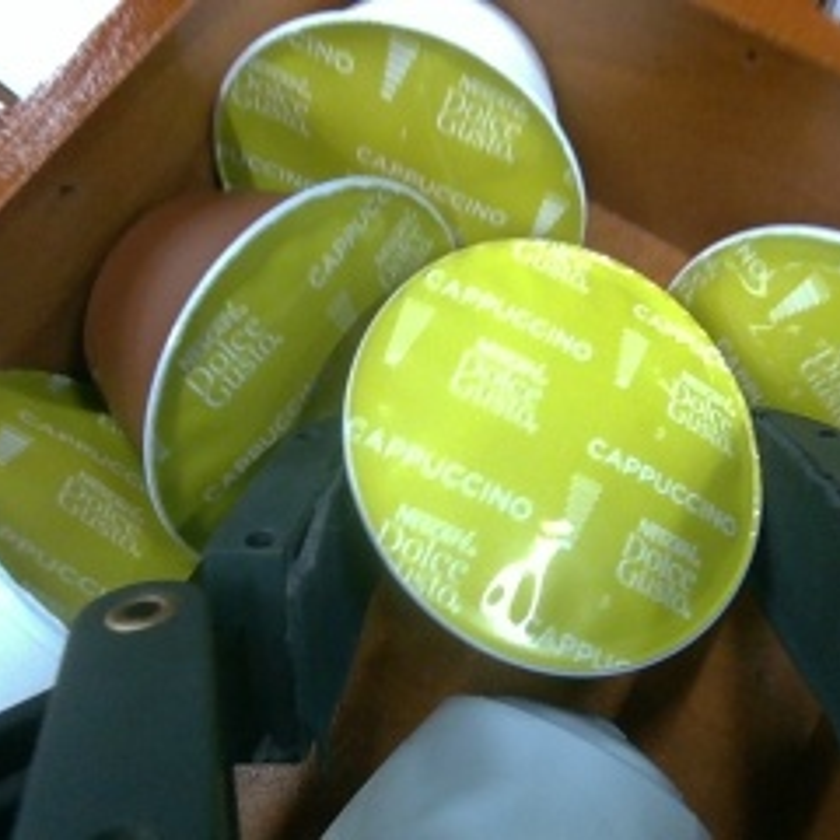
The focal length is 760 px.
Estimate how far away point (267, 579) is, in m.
0.066
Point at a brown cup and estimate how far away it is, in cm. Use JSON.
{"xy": [183, 232], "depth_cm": 8.8}
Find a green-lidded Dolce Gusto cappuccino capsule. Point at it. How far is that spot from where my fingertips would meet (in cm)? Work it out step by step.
Where the fingertips would meet: at (555, 463), depth: about 11.2 cm
Green-lidded Dolce Gusto cappuccino capsule: at (551, 446), depth: about 7.8 cm
Ahead = object depth - fingertip depth = 7.8 - 11.2 = -3.4 cm
Right of the fingertips: about -0.4 cm
Down from the fingertips: about -0.4 cm
Distance = sqrt(ahead^2 + right^2 + down^2) = sqrt((-3.4)^2 + (-0.4)^2 + (-0.4)^2) = 3.4 cm
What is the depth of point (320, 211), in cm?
8.4
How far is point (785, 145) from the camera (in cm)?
10.5
